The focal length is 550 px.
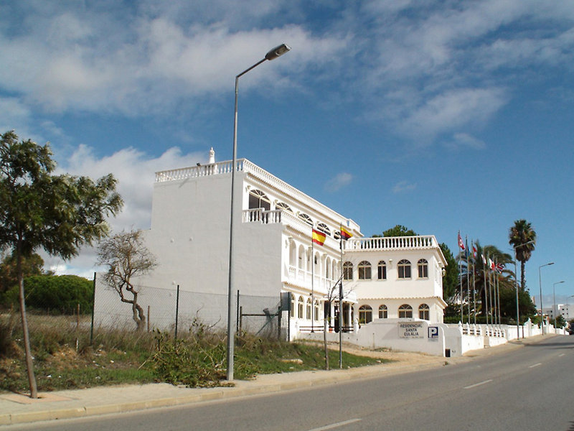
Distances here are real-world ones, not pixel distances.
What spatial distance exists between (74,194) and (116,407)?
15.5 feet

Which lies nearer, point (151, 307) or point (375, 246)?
point (151, 307)

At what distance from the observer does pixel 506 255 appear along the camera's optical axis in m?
75.7

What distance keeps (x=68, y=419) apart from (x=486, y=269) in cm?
6354

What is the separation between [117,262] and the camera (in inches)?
1309

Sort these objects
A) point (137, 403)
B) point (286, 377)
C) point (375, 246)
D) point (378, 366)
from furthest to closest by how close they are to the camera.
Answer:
point (375, 246)
point (378, 366)
point (286, 377)
point (137, 403)

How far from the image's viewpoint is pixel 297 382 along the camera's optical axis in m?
16.5

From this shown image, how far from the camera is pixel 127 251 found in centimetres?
3347

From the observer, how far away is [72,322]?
17188 mm

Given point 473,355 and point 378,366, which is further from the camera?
point 473,355

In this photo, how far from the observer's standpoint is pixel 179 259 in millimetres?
36469

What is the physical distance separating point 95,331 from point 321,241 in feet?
74.1

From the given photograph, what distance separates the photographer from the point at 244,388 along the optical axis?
14.4 m

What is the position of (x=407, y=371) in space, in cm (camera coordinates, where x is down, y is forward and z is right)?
(650, 2303, 503)

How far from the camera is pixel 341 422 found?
9.87 meters

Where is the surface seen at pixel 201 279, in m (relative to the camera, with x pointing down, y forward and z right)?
(4.11, 35.38, -5.48)

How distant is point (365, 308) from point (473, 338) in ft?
31.6

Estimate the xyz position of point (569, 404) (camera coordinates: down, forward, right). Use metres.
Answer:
(4.11, 12.03, 6.14)

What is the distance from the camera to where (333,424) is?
963 cm

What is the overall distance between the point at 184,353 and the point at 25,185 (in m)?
7.16

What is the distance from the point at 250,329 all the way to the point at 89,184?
1484cm

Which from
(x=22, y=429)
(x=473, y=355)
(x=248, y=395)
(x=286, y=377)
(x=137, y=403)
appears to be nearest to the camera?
(x=22, y=429)

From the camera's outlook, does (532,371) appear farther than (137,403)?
Yes
